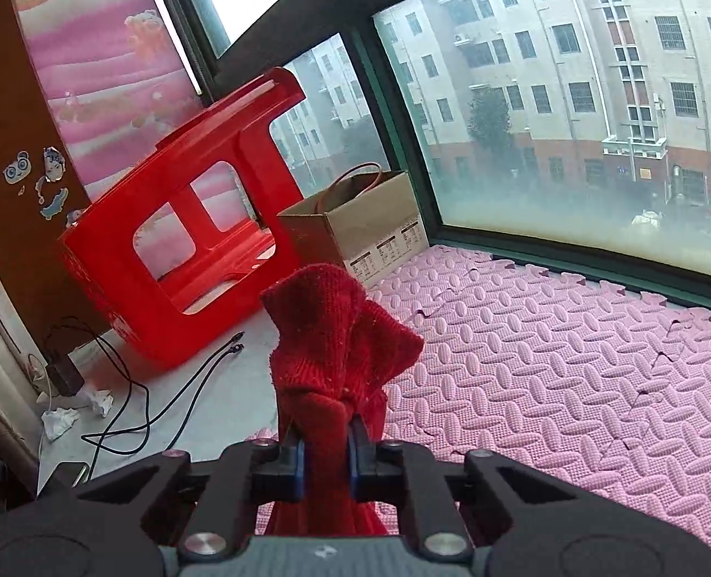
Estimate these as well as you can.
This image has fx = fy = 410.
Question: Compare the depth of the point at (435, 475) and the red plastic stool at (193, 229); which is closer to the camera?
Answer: the point at (435, 475)

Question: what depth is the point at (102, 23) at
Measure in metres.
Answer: 0.790 metres

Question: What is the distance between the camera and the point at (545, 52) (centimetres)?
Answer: 39.0 centimetres

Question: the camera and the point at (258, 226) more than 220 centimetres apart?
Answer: nope

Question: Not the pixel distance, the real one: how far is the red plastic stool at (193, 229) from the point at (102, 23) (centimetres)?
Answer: 68.7 centimetres

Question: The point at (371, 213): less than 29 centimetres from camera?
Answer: nope

